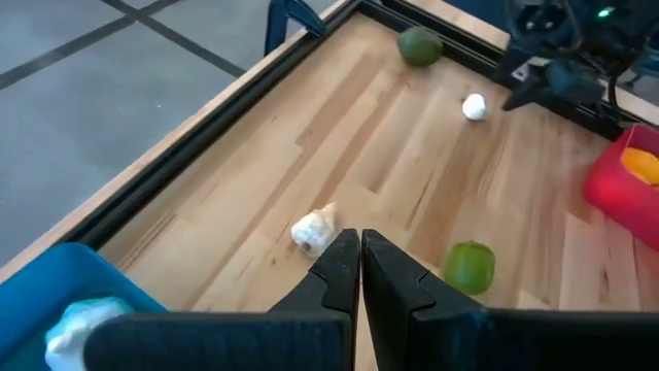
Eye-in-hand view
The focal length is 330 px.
Find the distance between the bulb at pixel [313, 227] and the camera. (in millimeters)

Roughly 299 mm

Depth of the surface at [214, 284] from the viewer? (in millimeters)

Roughly 287 mm

Tell me how far it is between the bulb at pixel [313, 227] and the surface at [98, 51]. (in millimeters)

Roughly 1813 mm

how far is it the surface at [574, 108] to the surface at [63, 79]
(in millimeters)

Roughly 1837 mm

